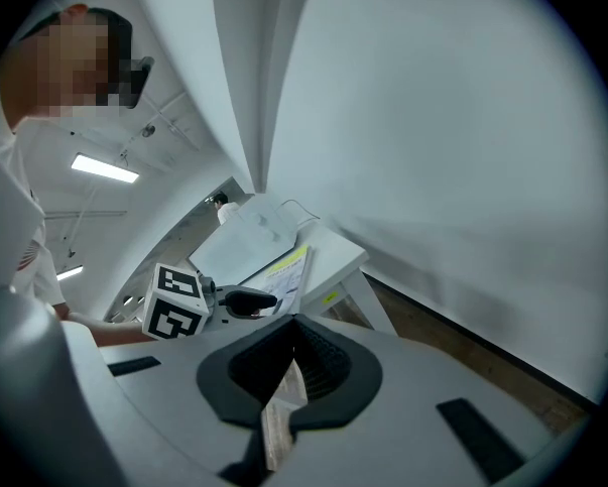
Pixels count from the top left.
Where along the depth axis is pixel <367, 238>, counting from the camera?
It's roughly 33.5 inches from the lens.
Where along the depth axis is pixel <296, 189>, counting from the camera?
It's roughly 51.0 inches from the lens.
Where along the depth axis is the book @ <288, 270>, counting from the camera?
It's roughly 16.6 inches from the lens.
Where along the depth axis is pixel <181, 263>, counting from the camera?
It's roughly 221.0 inches from the lens.
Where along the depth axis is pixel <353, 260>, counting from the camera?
It's roughly 12.1 inches from the lens.
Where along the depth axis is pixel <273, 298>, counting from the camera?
It's roughly 10.9 inches from the lens.
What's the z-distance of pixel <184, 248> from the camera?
Around 216.3 inches.
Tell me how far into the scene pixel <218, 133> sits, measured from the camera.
Depth: 60.4 inches.
